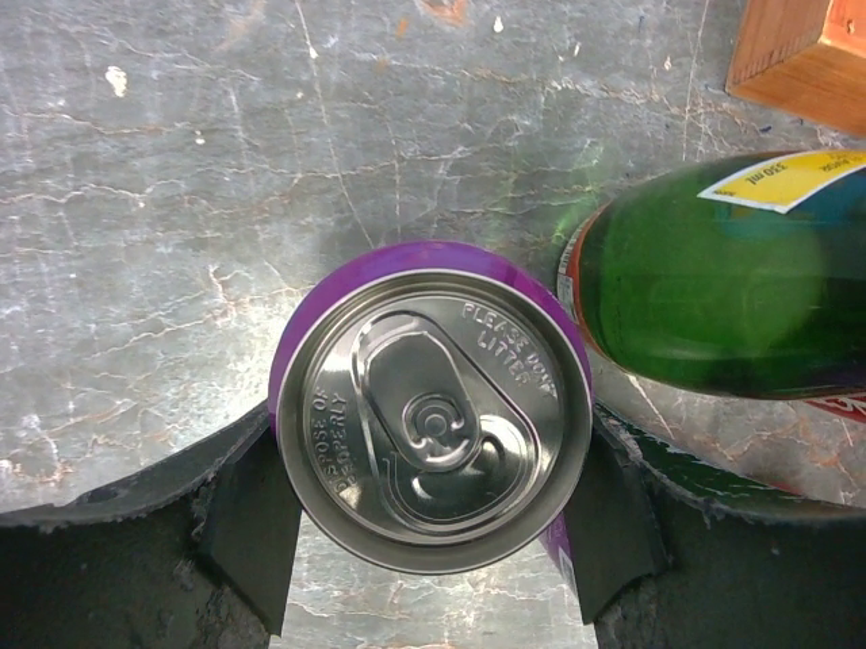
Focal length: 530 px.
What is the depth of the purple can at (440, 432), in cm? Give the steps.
Actual span ≈ 6.1 cm
Opposite edges: (390, 248), (478, 567)
Span in the image = √((478 − 390)² + (567 − 248)²) = 331 px
Distance = focal length × actual span / span in the image = 530 × 6.1 / 331 = 9.8 cm
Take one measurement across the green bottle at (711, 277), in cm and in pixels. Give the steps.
Actual span ≈ 5.9 cm
Opposite edges: (711, 162), (711, 392)
Span in the image = 392 − 162 = 230 px
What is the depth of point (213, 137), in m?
0.194
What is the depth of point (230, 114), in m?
0.194
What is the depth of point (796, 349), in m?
0.106
